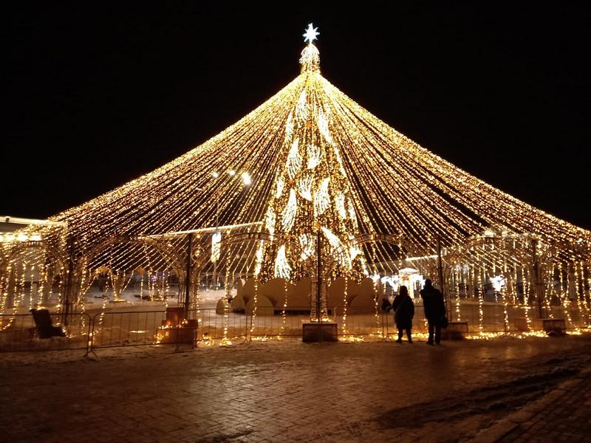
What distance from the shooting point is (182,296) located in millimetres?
12484

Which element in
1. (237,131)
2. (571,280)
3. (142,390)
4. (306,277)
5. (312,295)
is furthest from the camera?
(571,280)

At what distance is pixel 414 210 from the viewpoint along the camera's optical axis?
50.3 feet

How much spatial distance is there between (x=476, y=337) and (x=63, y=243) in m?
13.2

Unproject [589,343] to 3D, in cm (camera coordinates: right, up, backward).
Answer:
(759, -316, -1040)

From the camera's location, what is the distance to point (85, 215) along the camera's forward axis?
13258 millimetres

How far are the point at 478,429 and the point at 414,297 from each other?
28.5m

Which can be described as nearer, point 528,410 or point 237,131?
point 528,410

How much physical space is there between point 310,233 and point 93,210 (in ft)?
25.1

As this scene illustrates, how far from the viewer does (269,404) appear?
5379 millimetres

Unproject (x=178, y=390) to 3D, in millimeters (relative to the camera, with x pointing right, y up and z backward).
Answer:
(-1772, -2554, -6090)

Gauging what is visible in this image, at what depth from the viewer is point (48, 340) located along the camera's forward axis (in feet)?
32.7

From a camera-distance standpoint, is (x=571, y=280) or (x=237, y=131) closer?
(x=237, y=131)

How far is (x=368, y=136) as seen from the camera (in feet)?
48.5

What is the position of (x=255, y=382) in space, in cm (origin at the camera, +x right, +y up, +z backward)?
(-65, -263, -659)

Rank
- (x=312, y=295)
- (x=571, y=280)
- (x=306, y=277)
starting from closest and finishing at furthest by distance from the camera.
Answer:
(x=312, y=295)
(x=306, y=277)
(x=571, y=280)

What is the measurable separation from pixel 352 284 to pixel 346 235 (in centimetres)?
300

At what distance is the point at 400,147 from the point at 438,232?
131 inches

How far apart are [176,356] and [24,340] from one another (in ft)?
14.8

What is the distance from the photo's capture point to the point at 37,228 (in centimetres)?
1495

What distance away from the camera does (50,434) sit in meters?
4.37

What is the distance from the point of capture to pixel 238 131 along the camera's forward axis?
14.7 meters

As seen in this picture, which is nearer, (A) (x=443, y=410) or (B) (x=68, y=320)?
(A) (x=443, y=410)
